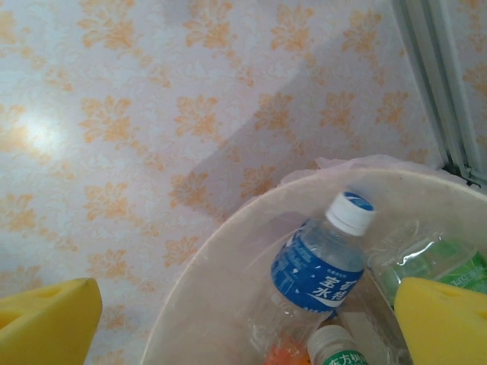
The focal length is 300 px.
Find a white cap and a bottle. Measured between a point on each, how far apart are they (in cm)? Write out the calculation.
White cap: pixel (351, 213), depth ≈ 21.5 cm
Bottle: pixel (316, 268), depth ≈ 21.5 cm
Gap in the image plane ≈ 4.7 cm
Depth gap = 21.5 - 21.5 = 0.0 cm
Distance = sqrt(gap in the image plane^2 + depth gap^2) = sqrt(4.7^2 + 0.0^2) = 4.7 cm
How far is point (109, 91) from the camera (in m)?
0.292
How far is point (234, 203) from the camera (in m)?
0.404
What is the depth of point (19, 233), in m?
0.322
